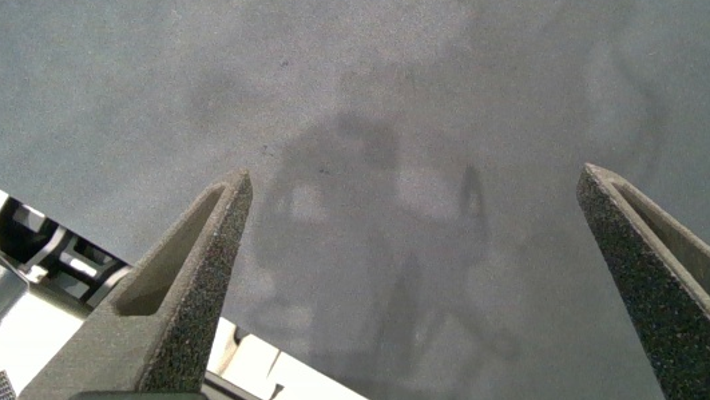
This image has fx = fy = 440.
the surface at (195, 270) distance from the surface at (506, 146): 19.0 cm
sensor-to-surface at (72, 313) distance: 29.0 cm
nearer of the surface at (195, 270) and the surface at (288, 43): The surface at (195, 270)
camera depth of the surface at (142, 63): 22.7 cm
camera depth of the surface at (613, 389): 25.9 cm
